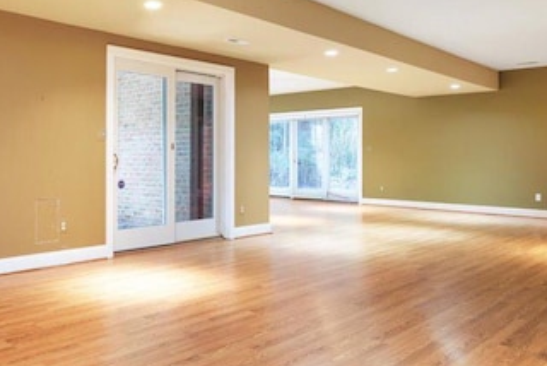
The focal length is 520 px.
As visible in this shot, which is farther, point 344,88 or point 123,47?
point 344,88

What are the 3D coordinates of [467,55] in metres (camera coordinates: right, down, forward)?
(2.99, -2.05, 9.00)

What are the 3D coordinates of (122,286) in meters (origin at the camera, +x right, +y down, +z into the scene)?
(-1.30, 0.88, 4.29)

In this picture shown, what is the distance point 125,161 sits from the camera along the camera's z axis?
575cm

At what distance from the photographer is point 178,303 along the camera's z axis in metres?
3.86

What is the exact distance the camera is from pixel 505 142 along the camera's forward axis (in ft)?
35.0

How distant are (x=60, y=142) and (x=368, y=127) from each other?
8.43m

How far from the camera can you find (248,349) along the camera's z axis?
9.82 feet

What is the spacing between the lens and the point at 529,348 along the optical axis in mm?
3348

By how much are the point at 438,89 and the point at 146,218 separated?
670 centimetres

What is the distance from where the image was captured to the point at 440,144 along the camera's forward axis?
446 inches

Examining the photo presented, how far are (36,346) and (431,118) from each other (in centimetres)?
998

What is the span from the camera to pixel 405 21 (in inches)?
260

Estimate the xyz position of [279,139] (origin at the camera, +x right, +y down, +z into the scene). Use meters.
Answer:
(0.07, -1.15, 13.79)

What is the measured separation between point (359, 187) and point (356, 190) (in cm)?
17

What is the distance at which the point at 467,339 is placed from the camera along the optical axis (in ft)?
11.2

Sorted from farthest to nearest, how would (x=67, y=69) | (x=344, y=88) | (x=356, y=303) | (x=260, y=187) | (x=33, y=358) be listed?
(x=344, y=88) → (x=260, y=187) → (x=67, y=69) → (x=356, y=303) → (x=33, y=358)

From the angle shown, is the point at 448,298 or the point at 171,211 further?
the point at 171,211

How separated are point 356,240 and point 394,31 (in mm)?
2762

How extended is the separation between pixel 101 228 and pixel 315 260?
90.8 inches

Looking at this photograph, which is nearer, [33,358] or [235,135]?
[33,358]

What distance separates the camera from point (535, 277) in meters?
5.25

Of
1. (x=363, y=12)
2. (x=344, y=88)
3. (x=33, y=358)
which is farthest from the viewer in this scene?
(x=344, y=88)
